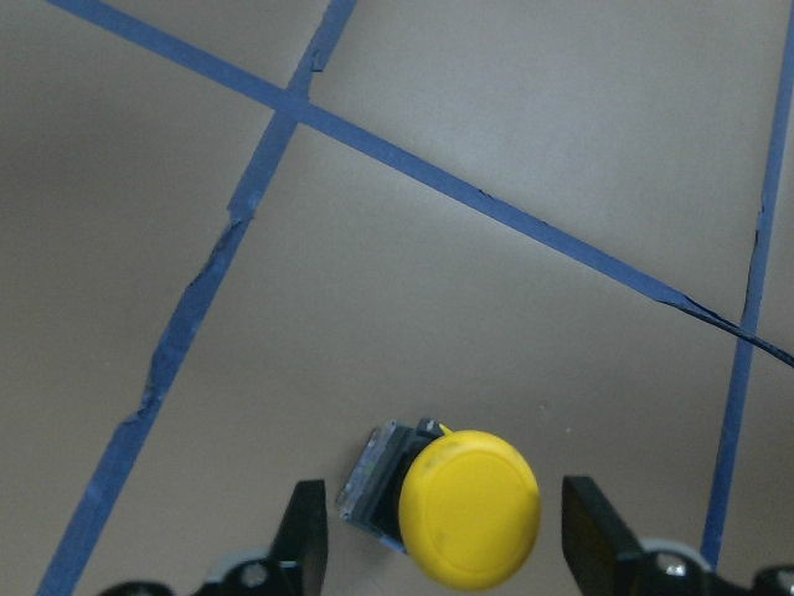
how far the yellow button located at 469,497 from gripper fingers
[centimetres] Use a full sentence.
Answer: Right now, the yellow button located at 469,497 is 2.0 cm from the gripper tips.
